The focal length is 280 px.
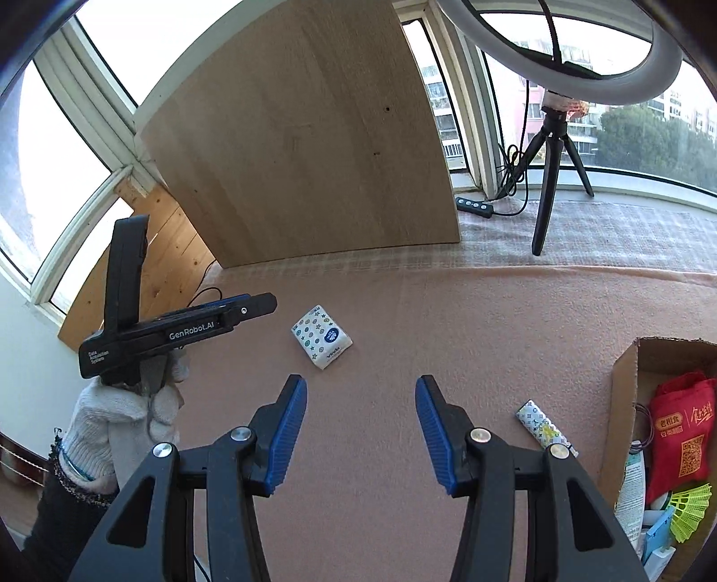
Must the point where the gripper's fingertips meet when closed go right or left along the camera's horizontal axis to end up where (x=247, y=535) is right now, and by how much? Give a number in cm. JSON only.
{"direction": "left", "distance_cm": 2.5}

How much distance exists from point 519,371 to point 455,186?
1.098ft

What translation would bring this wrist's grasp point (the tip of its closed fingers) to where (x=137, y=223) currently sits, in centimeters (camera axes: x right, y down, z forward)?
(-15.7, -9.8, 1.1)

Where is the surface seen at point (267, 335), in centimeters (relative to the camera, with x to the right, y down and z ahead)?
(-15.1, 4.0, 43.6)

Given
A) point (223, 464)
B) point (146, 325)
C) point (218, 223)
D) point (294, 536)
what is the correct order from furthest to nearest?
point (218, 223), point (294, 536), point (146, 325), point (223, 464)

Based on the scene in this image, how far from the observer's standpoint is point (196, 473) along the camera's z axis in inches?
2.36

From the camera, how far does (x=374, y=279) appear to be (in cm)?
40.7

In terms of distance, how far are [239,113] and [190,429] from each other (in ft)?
1.749

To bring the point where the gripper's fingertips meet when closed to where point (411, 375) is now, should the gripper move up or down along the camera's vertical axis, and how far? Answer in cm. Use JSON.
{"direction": "down", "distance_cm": 3.7}

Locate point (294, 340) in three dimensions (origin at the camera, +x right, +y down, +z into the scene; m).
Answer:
(-0.099, 0.044, 0.407)

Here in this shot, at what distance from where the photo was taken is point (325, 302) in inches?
16.59

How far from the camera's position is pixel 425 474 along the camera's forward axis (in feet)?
0.781

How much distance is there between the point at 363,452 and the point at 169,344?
0.738ft

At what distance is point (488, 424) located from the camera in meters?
0.240

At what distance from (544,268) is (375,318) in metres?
0.237

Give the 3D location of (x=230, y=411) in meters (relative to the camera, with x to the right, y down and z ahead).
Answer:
(-0.204, 0.158, 0.381)

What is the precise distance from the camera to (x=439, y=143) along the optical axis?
0.280 metres

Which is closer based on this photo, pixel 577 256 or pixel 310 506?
pixel 310 506

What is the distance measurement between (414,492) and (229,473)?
24.0 centimetres

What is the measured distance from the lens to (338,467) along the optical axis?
0.276 meters

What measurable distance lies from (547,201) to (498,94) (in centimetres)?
18.2

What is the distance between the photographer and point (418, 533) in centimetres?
20.4

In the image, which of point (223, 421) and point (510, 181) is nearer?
point (510, 181)

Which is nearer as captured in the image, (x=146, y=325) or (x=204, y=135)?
(x=146, y=325)

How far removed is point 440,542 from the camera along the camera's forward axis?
0.623 ft

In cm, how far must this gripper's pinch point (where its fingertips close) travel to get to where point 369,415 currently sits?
18.8

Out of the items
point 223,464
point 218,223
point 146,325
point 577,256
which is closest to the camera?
point 223,464
